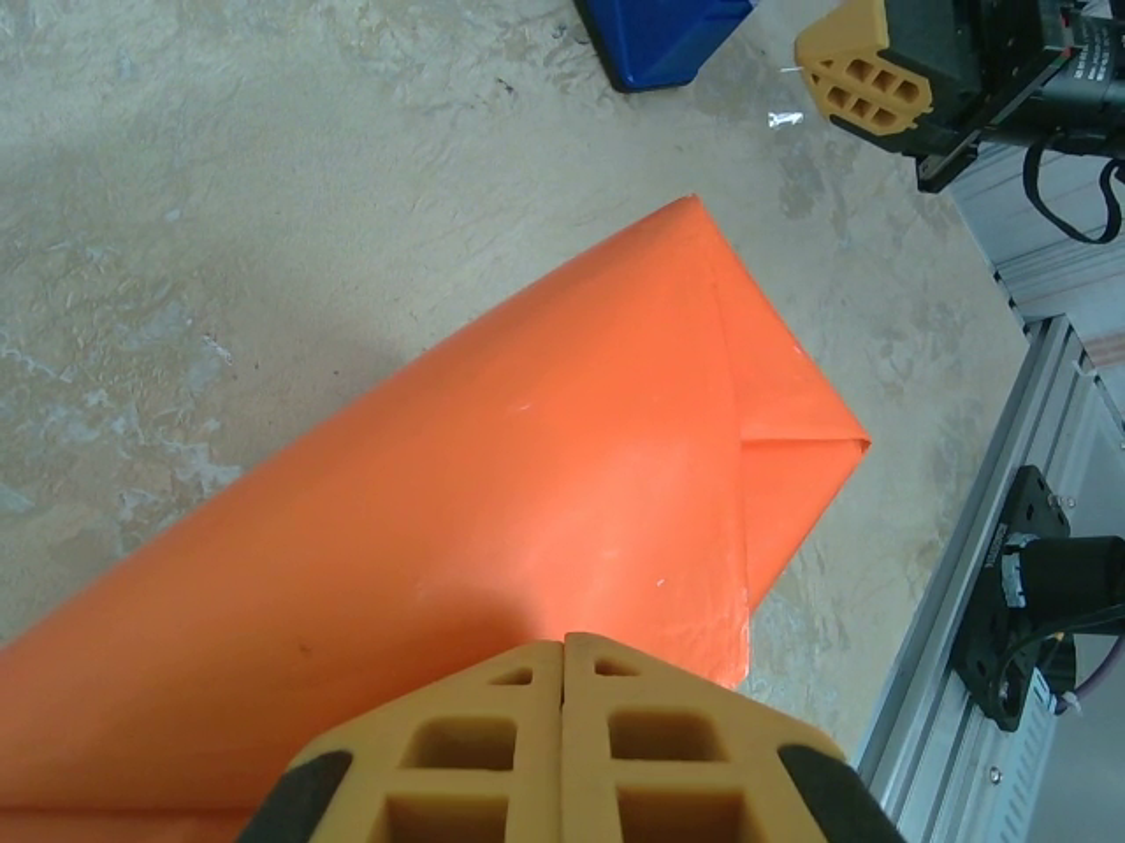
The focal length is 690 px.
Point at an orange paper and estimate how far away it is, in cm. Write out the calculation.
Pixel: (616, 455)
Edge pixels: (135, 810), (812, 366)
Apparent span = √((812 - 135)² + (810 - 366)²) = 810 px
Physical span ≈ 13.1 cm
Distance from the camera = focal length · physical span / apparent span = 690 · 13.1 / 810 = 11.2 cm
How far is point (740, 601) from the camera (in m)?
0.115
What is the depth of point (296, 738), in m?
0.081
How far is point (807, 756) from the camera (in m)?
0.061
